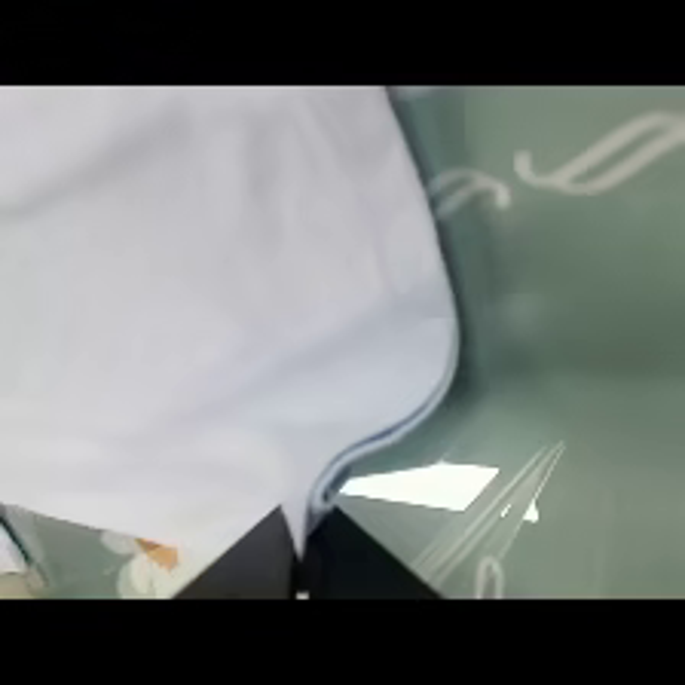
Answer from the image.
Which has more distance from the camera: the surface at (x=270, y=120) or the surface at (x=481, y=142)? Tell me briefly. The surface at (x=270, y=120) is deeper.
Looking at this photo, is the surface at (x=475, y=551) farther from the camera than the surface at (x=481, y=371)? Yes
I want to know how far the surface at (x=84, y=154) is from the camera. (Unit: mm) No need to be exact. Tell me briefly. Its depth is about 224 mm.
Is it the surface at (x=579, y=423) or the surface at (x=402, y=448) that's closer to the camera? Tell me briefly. The surface at (x=579, y=423) is the nearer one.
